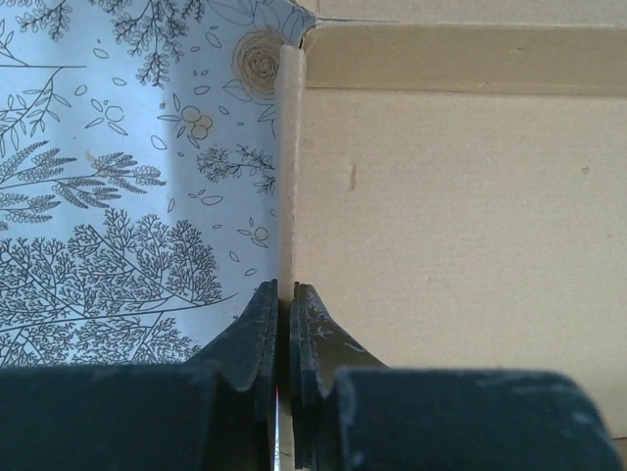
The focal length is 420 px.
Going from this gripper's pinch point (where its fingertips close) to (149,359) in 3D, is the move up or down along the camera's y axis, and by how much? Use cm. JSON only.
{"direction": "down", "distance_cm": 4.2}

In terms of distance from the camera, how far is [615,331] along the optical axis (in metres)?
0.22

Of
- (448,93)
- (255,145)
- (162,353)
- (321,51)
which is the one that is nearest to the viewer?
(321,51)

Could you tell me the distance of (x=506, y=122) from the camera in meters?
0.19

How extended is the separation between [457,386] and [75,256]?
20.3cm

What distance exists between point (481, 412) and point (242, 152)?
0.21m

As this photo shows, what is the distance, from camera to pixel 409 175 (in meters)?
0.19

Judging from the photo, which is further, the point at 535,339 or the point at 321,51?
the point at 535,339

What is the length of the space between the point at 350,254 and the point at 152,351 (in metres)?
0.11

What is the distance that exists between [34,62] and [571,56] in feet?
0.74

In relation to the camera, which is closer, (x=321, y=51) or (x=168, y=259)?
(x=321, y=51)

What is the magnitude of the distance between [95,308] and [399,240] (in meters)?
0.15

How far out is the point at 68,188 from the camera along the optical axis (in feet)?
0.63

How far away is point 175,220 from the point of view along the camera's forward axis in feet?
0.69

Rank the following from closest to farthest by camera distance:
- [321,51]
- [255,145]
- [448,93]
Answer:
[321,51], [448,93], [255,145]

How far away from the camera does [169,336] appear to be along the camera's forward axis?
21.0 centimetres

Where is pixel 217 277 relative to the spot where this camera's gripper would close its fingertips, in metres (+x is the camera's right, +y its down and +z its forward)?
(-0.043, 0.002, 0.071)

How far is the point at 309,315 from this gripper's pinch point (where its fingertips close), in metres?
0.04

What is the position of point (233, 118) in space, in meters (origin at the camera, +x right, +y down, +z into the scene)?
(-0.043, -0.062, 0.224)

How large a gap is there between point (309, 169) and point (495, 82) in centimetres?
8.7

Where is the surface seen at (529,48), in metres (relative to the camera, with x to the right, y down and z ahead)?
(0.076, -0.066, 0.151)

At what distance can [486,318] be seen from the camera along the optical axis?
0.21m

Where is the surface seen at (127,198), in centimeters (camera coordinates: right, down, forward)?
(-9.1, -1.8, 20.3)

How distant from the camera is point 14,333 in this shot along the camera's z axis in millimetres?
183

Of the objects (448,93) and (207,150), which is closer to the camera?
(448,93)

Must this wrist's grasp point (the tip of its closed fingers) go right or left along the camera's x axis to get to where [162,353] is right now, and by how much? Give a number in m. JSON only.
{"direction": "left", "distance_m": 0.068}

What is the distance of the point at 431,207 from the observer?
0.19 m
